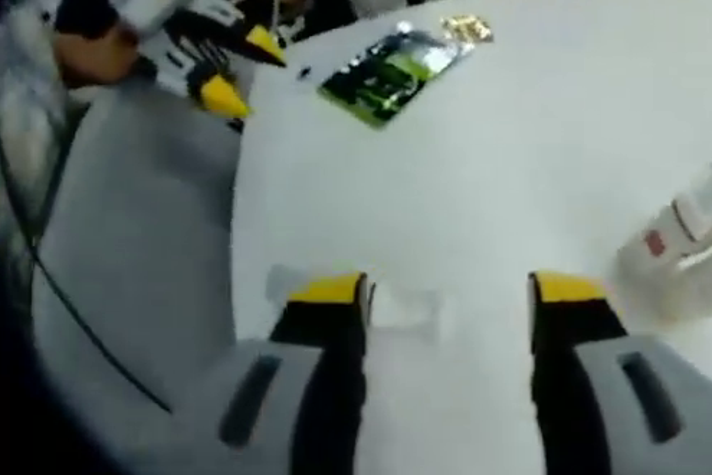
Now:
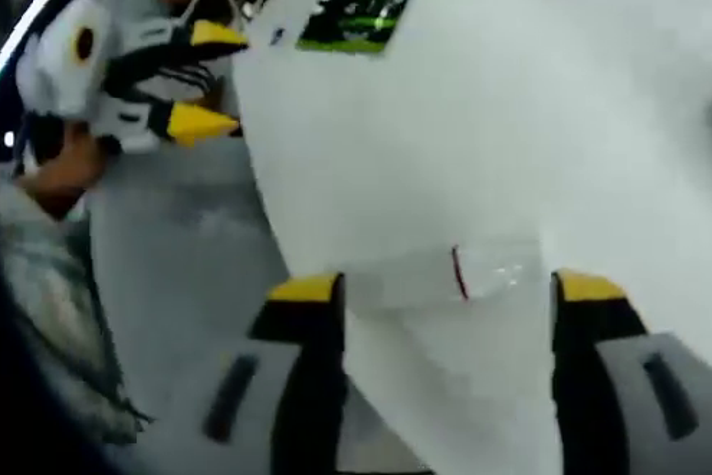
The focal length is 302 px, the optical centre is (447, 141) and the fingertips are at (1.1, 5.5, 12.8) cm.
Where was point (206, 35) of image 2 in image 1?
[258, 39]
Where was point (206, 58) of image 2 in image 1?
[243, 53]
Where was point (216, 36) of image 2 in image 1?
[264, 44]
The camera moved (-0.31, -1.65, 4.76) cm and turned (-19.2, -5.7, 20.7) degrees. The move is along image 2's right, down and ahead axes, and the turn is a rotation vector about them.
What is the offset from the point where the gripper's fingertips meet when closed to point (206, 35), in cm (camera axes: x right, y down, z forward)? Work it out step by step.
In image 1: (258, 39)
Lens distortion: too large to triangulate
Depth: about 15.6 cm
Right of the camera: about -17.5 cm
Down from the camera: about -7.7 cm
From the fingertips = (right, down, depth) - fingertips = (-17.5, -7.7, 15.6) - (1.1, 5.5, 12.8) = (-18.6, -13.2, 2.8) cm
Between the fingers? no
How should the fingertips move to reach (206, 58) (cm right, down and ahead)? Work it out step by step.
In image 1: (243, 53)
Lens distortion: too large to triangulate
Depth: about 16.9 cm
Right of the camera: about -18.4 cm
Down from the camera: about -6.4 cm
From the fingertips = (right, down, depth) - fingertips = (-18.4, -6.4, 16.9) - (1.1, 5.5, 12.8) = (-19.5, -11.9, 4.1) cm
Between the fingers? no
